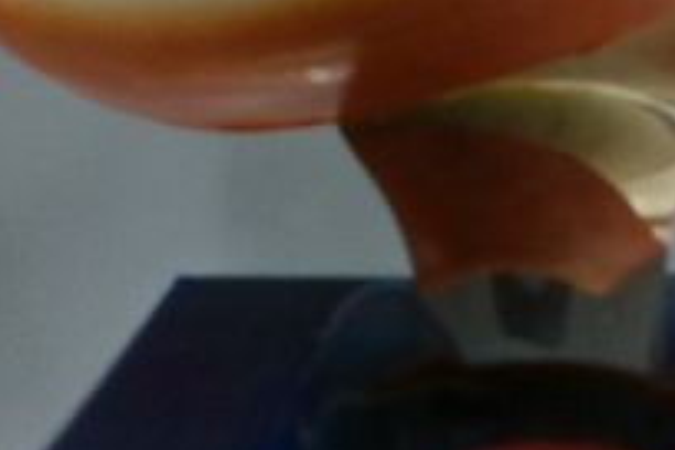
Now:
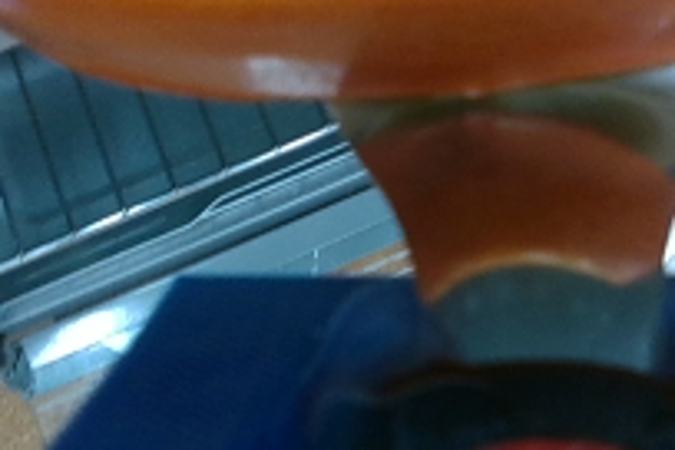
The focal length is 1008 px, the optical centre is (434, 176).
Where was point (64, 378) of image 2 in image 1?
out of view
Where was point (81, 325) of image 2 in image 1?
out of view
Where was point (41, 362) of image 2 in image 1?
out of view
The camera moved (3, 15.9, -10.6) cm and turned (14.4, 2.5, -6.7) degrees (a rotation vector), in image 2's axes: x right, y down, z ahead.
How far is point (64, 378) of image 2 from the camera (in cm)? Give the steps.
Same point in image 1: out of view, so can't triangulate
Depth ≈ 38.8 cm
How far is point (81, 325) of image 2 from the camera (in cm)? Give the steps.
Same point in image 1: out of view, so can't triangulate
Depth ≈ 38.6 cm
